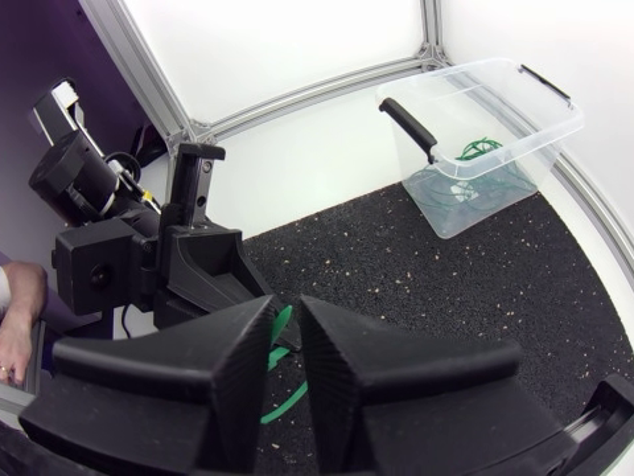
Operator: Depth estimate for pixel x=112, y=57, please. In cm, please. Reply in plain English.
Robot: It's about 44.1 centimetres away.
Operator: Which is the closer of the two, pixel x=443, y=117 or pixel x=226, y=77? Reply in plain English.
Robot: Pixel x=443, y=117 is closest.
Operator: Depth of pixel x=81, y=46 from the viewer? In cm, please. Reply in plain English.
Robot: Looks like 146.5 centimetres.
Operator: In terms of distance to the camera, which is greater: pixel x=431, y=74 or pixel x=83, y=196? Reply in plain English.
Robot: Pixel x=431, y=74 is further.
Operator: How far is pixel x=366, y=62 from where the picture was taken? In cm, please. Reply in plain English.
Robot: 70.0 centimetres from the camera.
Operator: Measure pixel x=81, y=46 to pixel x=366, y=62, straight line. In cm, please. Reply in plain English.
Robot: Somewhere around 238.7 centimetres.
